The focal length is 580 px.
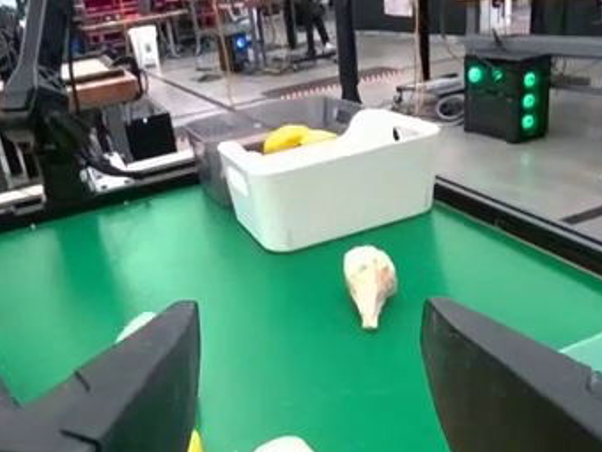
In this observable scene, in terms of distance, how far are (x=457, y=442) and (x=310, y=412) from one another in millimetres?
258

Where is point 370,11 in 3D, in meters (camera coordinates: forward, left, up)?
(4.975, -0.583, 1.825)

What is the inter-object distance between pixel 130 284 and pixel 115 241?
0.11 m

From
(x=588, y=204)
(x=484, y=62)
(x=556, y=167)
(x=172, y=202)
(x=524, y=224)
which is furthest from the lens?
(x=484, y=62)

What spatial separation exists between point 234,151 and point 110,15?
4.38m

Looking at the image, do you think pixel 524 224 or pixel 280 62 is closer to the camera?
pixel 524 224

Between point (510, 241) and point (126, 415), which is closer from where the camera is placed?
point (126, 415)

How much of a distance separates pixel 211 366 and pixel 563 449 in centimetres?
34.4

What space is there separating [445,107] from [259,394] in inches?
154.50

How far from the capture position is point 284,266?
0.52 metres

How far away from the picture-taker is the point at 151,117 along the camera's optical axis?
261.9 cm

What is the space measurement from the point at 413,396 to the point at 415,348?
0.05 meters

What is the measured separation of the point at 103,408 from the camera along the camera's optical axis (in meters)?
0.07

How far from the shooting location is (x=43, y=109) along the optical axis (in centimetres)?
63.8

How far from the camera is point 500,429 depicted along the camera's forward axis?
80 mm

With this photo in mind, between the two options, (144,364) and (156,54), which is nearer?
(144,364)

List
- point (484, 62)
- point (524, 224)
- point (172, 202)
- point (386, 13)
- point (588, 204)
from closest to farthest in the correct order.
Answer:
point (524, 224) → point (172, 202) → point (588, 204) → point (484, 62) → point (386, 13)

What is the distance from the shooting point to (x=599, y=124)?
3.56 meters

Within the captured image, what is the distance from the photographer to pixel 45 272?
1.823ft

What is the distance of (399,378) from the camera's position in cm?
36.0

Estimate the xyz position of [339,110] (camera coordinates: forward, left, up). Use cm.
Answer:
(75.3, -4.7, 14.9)

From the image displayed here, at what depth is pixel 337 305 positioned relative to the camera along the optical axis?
0.45 meters

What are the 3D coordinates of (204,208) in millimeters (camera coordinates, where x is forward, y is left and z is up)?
(677, 116, 21)
